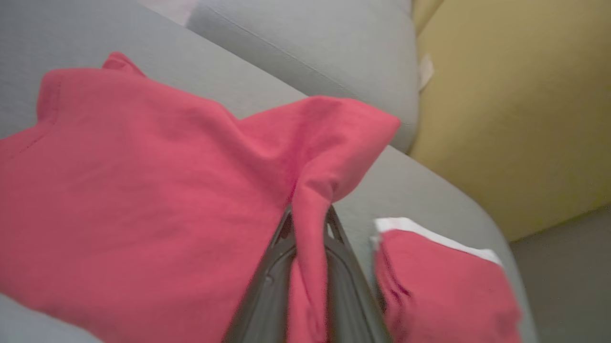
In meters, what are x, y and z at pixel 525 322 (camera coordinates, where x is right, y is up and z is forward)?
(0.275, -0.166, 0.281)

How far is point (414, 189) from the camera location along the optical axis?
0.327 meters

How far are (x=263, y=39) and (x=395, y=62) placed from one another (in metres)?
0.432

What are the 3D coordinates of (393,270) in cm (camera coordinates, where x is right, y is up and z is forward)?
(6.6, -6.1, 17.8)

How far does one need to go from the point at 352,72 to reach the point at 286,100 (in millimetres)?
277

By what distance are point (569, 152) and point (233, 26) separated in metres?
0.635

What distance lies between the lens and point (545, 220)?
18.02 inches

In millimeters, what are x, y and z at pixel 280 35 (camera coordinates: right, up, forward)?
(-53, 325, 486)

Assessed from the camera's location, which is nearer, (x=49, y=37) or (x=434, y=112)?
(x=49, y=37)

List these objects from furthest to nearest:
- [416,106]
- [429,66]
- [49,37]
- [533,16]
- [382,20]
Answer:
1. [382,20]
2. [429,66]
3. [416,106]
4. [533,16]
5. [49,37]

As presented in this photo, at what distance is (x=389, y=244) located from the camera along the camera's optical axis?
196 millimetres

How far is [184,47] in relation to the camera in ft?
0.950

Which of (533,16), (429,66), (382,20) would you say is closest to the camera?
(533,16)

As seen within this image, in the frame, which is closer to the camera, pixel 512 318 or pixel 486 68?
pixel 512 318

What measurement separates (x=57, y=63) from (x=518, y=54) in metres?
0.625

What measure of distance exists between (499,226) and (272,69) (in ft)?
1.935

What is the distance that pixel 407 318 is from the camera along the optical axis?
145mm

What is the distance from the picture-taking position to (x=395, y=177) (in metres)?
0.322

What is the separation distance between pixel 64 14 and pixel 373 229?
40.2 centimetres

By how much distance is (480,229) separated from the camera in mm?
360

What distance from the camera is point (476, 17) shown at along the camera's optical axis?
62.8 centimetres

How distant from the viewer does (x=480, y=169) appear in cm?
43.2
